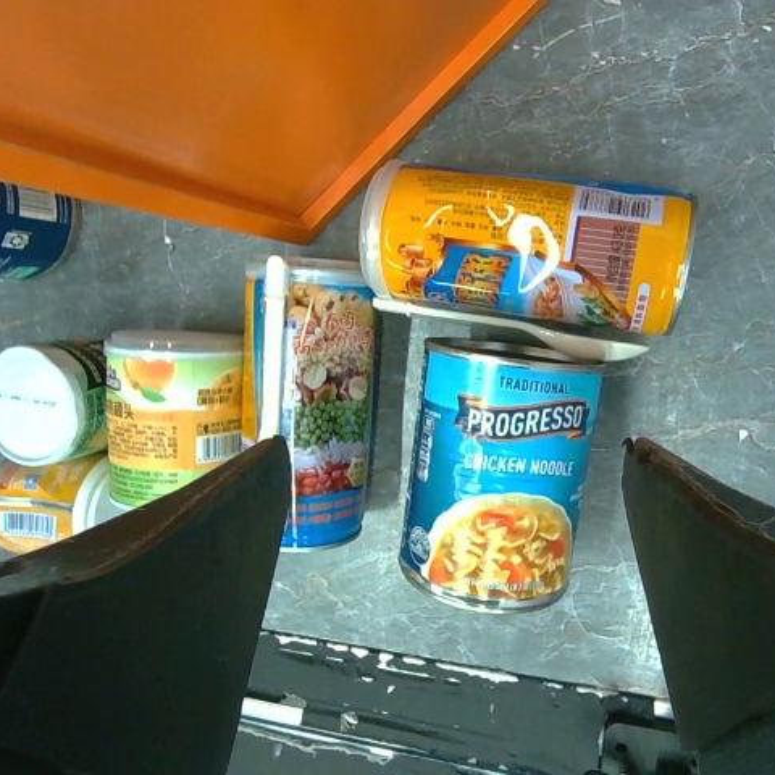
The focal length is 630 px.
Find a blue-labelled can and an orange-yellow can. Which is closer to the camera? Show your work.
Blue-labelled can: pixel (330, 315), depth: about 29.9 cm
Orange-yellow can: pixel (585, 254), depth: about 26.5 cm
Depths: 26.5 < 29.9
Closer: orange-yellow can
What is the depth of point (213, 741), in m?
0.106
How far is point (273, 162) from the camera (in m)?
0.275
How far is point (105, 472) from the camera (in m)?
0.341
